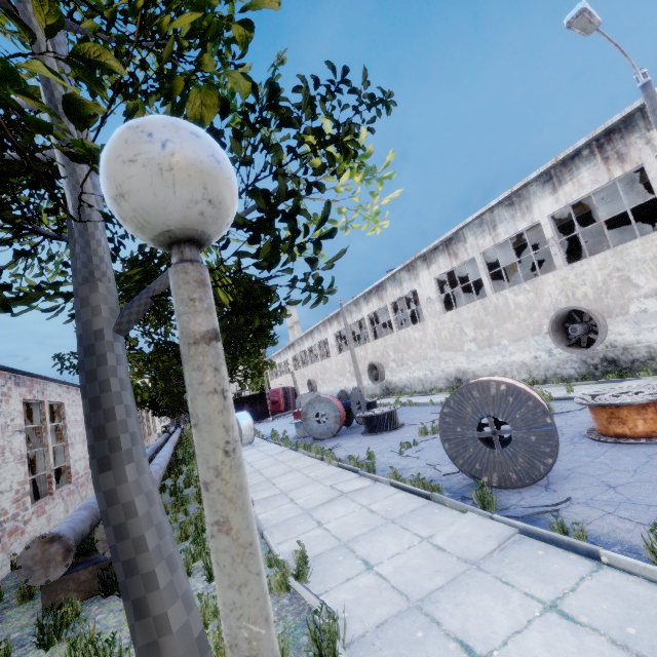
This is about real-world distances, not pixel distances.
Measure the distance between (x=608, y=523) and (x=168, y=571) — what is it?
5.58 m

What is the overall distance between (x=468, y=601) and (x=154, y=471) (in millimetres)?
9526

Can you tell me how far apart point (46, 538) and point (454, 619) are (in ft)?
20.5

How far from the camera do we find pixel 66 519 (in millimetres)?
6332

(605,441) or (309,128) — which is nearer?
(309,128)

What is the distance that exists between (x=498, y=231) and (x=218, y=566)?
2079 cm

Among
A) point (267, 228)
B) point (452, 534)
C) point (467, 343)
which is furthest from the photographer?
point (467, 343)

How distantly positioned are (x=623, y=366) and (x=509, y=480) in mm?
11927

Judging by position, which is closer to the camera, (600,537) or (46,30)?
(46,30)

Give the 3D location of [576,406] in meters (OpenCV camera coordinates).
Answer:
(8.38, 2.62, 11.10)

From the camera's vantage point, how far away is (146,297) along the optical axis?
253 cm

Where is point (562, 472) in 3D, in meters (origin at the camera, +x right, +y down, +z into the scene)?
(4.57, 2.82, 6.43)

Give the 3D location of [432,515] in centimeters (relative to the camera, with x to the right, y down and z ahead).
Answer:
(187, 336, 590)

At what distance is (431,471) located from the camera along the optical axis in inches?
321

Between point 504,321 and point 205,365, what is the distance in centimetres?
2061

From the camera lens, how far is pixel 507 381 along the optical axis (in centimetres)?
650

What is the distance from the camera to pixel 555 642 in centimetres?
300

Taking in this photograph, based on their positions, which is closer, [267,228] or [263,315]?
[267,228]

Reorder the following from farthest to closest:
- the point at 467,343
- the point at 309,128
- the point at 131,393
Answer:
1. the point at 467,343
2. the point at 309,128
3. the point at 131,393

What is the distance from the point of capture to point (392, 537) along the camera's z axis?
5477 millimetres

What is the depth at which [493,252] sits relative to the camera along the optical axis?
2184 cm

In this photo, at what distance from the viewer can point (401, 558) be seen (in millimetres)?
4812

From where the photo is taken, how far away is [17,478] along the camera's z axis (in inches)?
353
